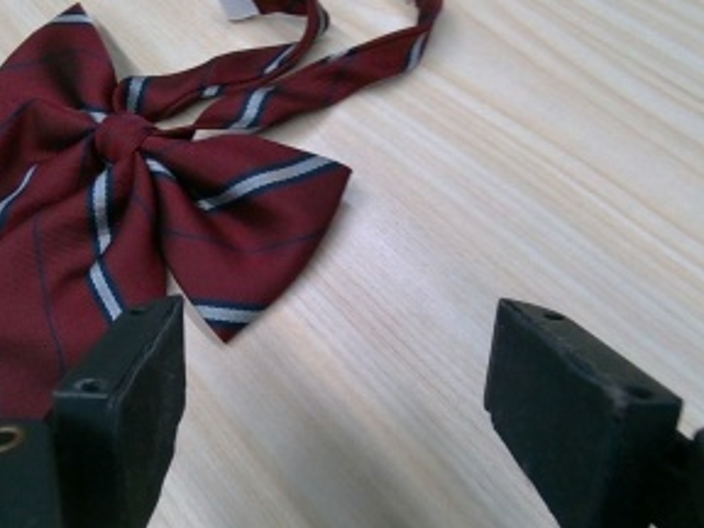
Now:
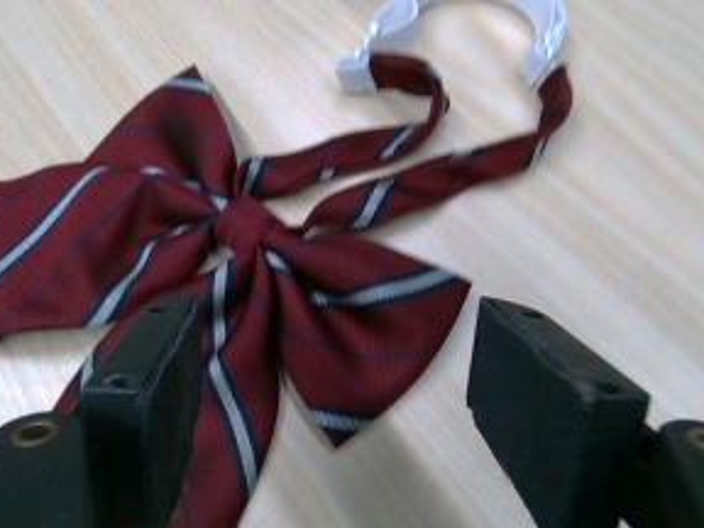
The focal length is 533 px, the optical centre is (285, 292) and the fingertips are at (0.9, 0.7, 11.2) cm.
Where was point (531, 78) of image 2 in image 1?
out of view
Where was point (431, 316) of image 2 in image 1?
[312, 202]
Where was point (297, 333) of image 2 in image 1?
[179, 231]
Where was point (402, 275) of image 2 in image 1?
[281, 165]
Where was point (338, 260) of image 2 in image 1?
[215, 154]
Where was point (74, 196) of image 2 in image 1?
out of view
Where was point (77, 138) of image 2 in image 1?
out of view
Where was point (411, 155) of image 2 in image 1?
[293, 66]
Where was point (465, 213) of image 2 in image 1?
[350, 117]
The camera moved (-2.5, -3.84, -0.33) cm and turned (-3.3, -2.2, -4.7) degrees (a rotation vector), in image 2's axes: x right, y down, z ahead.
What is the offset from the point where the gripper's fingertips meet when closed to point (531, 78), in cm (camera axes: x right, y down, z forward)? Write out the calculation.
In image 1: out of view, so can't triangulate
Estimated depth ≈ 18.2 cm
Right of the camera = (x − centre x) × depth ÷ focal length = (531 − 285) × 18.2 ÷ 533 = 8.4 cm
Down from the camera = (y − centre y) × depth ÷ focal length = (78 − 292) × 18.2 ÷ 533 = -7.3 cm
From the fingertips = (right, down, depth) − fingertips = (8.4, -7.3, 18.2) − (0.9, 0.7, 11.2) = (7.5, -8.0, 7.0) cm
Would closing now pinch that exact spot? no
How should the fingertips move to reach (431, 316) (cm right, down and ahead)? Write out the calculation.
In image 1: (312, 202)
Lens distortion: small
With the camera's turn undone = (312, 202) rotated by (3.3, 2.2, 4.7) degrees = (342, 173)
Shift in y = 173 − 316 = -143 px
Pixels from centre = 173 − 292 = -119 px
Depth = (focal length × move down − pixels from centre × move ahead) ÷ shift = (533 × (-3.84) − (-119) × (-0.33)) ÷ (-143) = (-2046.72 − 39.27) ÷ (-143) = -2085.99 ÷ (-143) = 14.6 cm
Right of the camera = (x − centre x) × depth ÷ focal length = (431 − 285) × 14.6 ÷ 533 = 4.0 cm
Down from the camera = (y − centre y) × depth ÷ focal length = (316 − 292) × 14.6 ÷ 533 = 0.7 cm
From the fingertips = (right, down, depth) − fingertips = (4.0, 0.7, 14.6) − (0.9, 0.7, 11.2) = (3.1, 0.0, 3.4) cm
Would closing now pinch that exact spot? no
